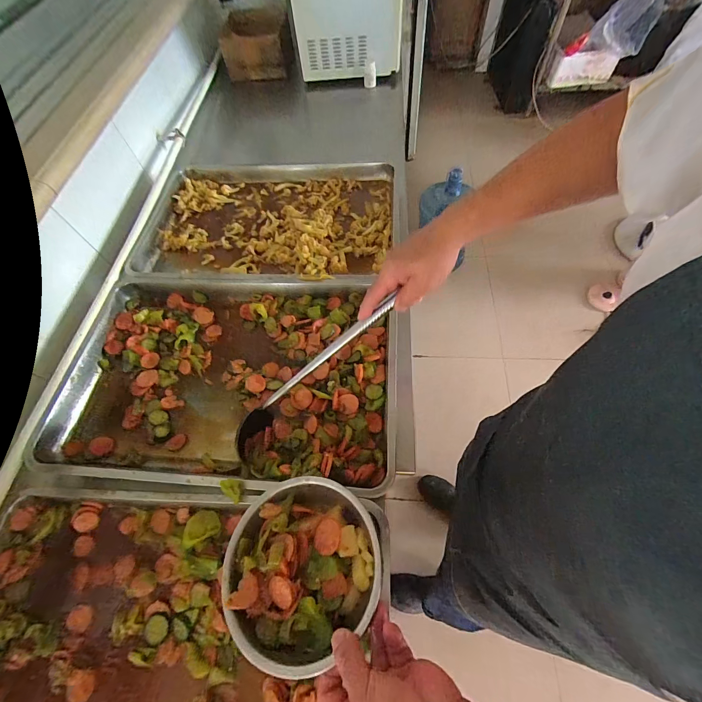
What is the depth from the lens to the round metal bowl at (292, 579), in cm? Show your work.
Edges: (298, 477), (298, 681)
True size across the view ≈ 23.1 cm
Size in the image = 681 - 477 = 204 px
Focal length ≈ 330 px
Depth = focal length · true size / size in the image = 330 · 23.1 / 204 = 37.4 cm
